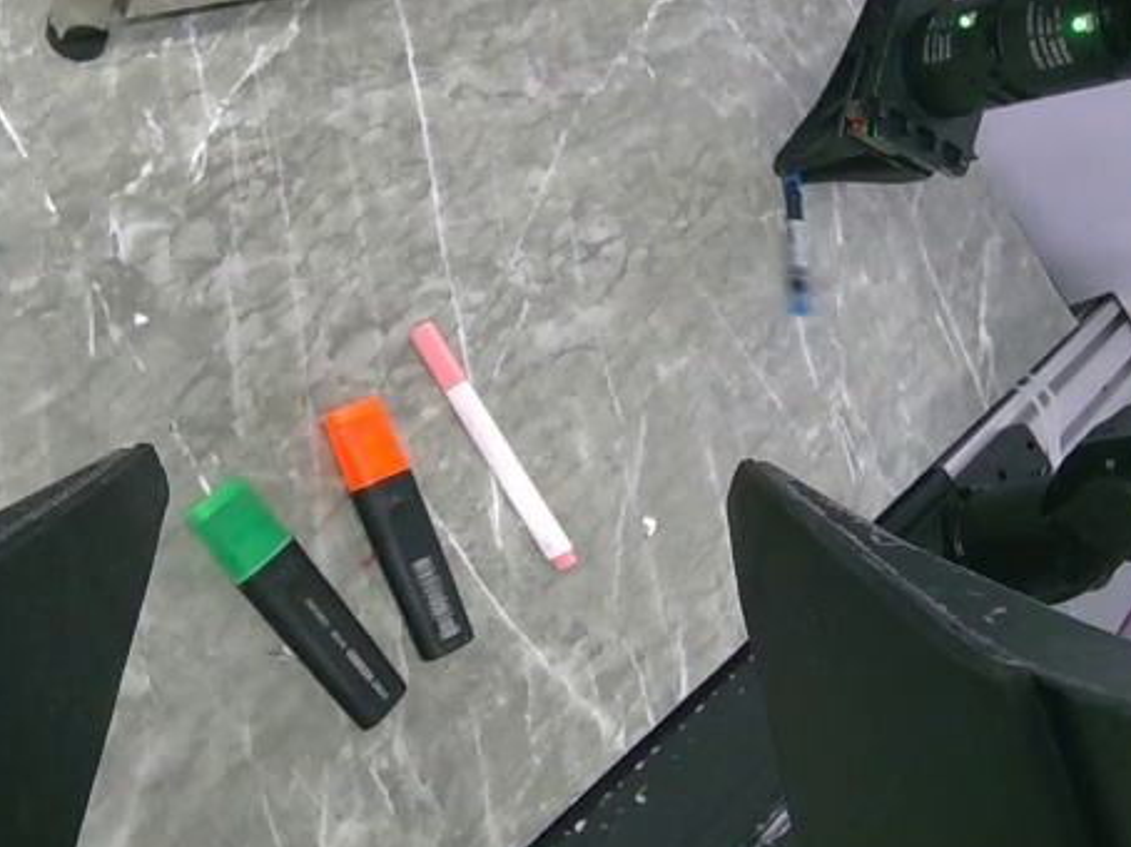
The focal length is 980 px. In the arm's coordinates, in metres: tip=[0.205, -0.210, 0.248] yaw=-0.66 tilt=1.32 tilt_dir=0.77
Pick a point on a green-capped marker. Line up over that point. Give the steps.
Green-capped marker: pixel (270, 566)
Going straight down, the gripper lands at: (150, 642)
Error right in the image ≈ 0.035 m
Error up in the image ≈ 0.028 m
Image right, in the arm's axes = (cos(yaw), sin(yaw)) = (cos(-0.66), sin(-0.66)) = (0.790, -0.613)
Image up, in the arm's axes = (-sin(yaw), cos(yaw)) = (0.613, 0.790)
Move = error right · image right + error up · image up = 0.035 · (0.790, -0.613) + 0.028 · (0.613, 0.790) = (0.045, 0.001) m
Target = tip + move = (0.205, -0.210) + (0.045, 0.001) = (0.250, -0.209) m
Distance to move = √(0.045² + 0.001²) = 0.045 m
Lined up before moving (within 0.02 m)? 0.045 ≥ 0.02, so no
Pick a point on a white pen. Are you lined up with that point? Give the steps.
White pen: pixel (429, 342)
Going straight down, the gripper lands at: (150, 642)
Error right in the image ≈ 0.097 m
Error up in the image ≈ 0.133 m
Image right, in the arm's axes = (cos(yaw), sin(yaw)) = (cos(-0.66), sin(-0.66)) = (0.790, -0.613)
Image up, in the arm's axes = (-sin(yaw), cos(yaw)) = (0.613, 0.790)
Move = error right · image right + error up · image up = 0.097 · (0.790, -0.613) + 0.133 · (0.613, 0.790) = (0.158, 0.046) m
Target = tip + move = (0.205, -0.210) + (0.158, 0.046) = (0.363, -0.164) m
Distance to move = √(0.158² + 0.046²) = 0.165 m
Lined up (within 0.02 m)? 0.165 ≥ 0.02, so no
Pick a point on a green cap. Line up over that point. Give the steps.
Green cap: pixel (235, 524)
Going straight down, the gripper lands at: (150, 642)
Error right in the image ≈ 0.021 m
Error up in the image ≈ 0.042 m
Image right, in the arm's axes = (cos(yaw), sin(yaw)) = (cos(-0.66), sin(-0.66)) = (0.790, -0.613)
Image up, in the arm's axes = (-sin(yaw), cos(yaw)) = (0.613, 0.790)
Move = error right · image right + error up · image up = 0.021 · (0.790, -0.613) + 0.042 · (0.613, 0.790) = (0.042, 0.020) m
Target = tip + move = (0.205, -0.210) + (0.042, 0.020) = (0.247, -0.190) m
Distance to move = √(0.042² + 0.020²) = 0.047 m
Lined up before moving (within 0.02 m)? 0.047 ≥ 0.02, so no
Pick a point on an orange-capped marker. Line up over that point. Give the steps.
Orange-capped marker: pixel (374, 467)
Going straight down, the gripper lands at: (150, 642)
Error right in the image ≈ 0.072 m
Error up in the image ≈ 0.071 m
Image right, in the arm's axes = (cos(yaw), sin(yaw)) = (cos(-0.66), sin(-0.66)) = (0.790, -0.613)
Image up, in the arm's axes = (-sin(yaw), cos(yaw)) = (0.613, 0.790)
Move = error right · image right + error up · image up = 0.072 · (0.790, -0.613) + 0.071 · (0.613, 0.790) = (0.100, 0.012) m
Target = tip + move = (0.205, -0.210) + (0.100, 0.012) = (0.305, -0.198) m
Distance to move = √(0.100² + 0.012²) = 0.101 m
Lined up before moving (within 0.02 m)? 0.101 ≥ 0.02, so no
